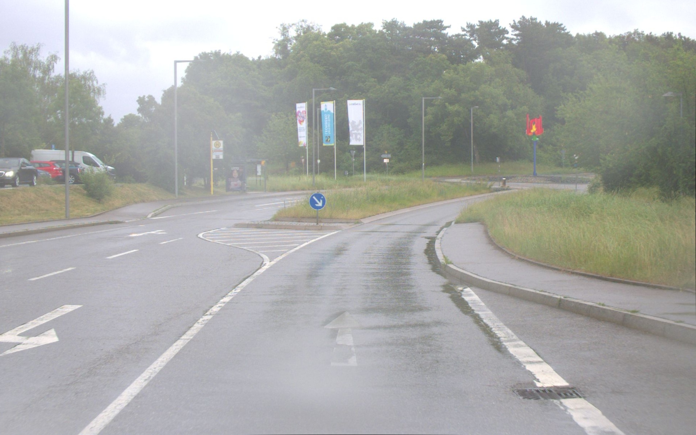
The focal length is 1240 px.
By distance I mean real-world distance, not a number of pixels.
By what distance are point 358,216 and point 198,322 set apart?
1424 inches

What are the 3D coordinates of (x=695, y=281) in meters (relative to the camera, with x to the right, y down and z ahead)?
(4.61, 0.90, 16.40)

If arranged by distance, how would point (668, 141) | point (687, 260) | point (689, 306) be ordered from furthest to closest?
point (668, 141)
point (687, 260)
point (689, 306)

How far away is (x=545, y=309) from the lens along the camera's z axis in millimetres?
16230

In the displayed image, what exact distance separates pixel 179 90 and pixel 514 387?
2715 inches

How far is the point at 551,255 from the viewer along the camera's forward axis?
2264 centimetres

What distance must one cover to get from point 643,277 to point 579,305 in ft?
8.61

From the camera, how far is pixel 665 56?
166 feet

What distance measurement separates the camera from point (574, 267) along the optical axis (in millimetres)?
20629

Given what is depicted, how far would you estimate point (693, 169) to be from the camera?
1958 inches

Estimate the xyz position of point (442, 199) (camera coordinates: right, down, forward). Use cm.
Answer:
(598, -86, 7677)

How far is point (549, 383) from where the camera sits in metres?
10.2

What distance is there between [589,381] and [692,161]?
136 ft

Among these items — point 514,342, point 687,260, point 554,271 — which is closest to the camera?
point 514,342

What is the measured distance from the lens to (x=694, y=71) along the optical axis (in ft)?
162

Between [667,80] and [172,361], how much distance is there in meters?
44.2

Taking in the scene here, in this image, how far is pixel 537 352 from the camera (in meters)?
11.9

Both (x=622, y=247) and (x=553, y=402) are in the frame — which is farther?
(x=622, y=247)

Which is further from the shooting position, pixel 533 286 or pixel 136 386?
pixel 533 286

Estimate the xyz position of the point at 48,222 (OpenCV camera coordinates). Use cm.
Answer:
(-920, 30, 3842)

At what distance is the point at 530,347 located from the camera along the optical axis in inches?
493

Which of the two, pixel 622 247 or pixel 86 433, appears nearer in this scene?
pixel 86 433

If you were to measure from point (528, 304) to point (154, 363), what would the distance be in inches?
281
